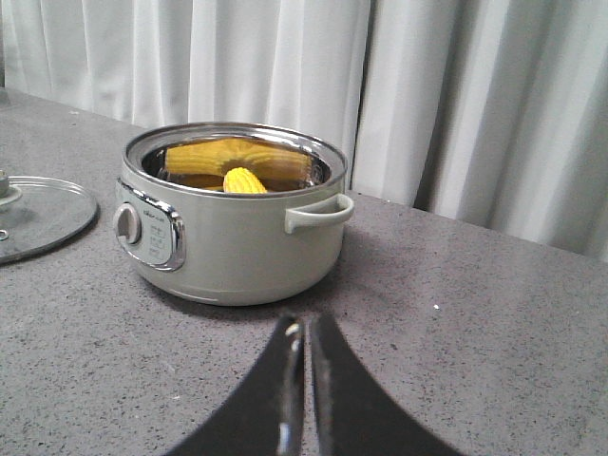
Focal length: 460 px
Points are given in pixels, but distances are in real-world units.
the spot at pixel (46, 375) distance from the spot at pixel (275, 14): 64.8 cm
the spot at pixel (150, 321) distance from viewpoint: 44.8 cm
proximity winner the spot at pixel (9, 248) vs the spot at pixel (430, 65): the spot at pixel (9, 248)
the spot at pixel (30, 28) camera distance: 108.0 cm
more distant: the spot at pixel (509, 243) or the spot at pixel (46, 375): the spot at pixel (509, 243)
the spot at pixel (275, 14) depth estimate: 79.3 cm
